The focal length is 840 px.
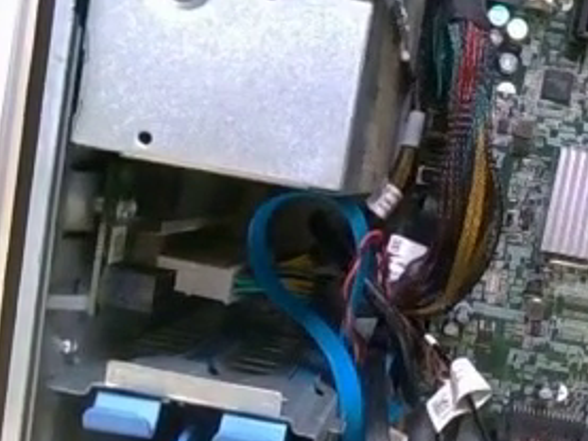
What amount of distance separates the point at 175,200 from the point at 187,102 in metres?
0.05

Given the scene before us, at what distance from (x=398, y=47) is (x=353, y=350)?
0.09 m

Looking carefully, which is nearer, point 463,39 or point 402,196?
point 463,39

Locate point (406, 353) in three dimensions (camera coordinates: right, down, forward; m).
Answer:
(0.035, 0.041, 0.258)

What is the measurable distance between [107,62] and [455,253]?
0.391ft

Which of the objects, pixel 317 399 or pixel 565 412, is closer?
pixel 317 399

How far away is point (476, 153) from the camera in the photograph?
25.1 cm

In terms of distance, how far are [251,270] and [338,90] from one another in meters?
0.09

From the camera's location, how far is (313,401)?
0.22 meters

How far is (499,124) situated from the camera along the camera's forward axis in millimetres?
322

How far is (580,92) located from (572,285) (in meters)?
0.07

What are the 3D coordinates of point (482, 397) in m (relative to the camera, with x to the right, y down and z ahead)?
(0.076, 0.071, 0.327)

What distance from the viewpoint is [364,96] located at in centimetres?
19.2

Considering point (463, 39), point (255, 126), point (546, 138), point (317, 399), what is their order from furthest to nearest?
point (546, 138)
point (463, 39)
point (317, 399)
point (255, 126)

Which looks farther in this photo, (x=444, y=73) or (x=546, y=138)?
(x=546, y=138)

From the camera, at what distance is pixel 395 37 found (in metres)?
0.22

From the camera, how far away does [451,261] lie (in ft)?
0.86

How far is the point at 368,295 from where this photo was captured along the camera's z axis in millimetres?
256

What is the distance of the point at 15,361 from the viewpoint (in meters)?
0.20

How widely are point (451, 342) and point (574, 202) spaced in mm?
74

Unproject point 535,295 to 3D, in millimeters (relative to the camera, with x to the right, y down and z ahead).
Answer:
(96, 30, 323)

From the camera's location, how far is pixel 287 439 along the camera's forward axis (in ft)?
0.68

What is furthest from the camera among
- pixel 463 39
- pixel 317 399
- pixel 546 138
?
pixel 546 138
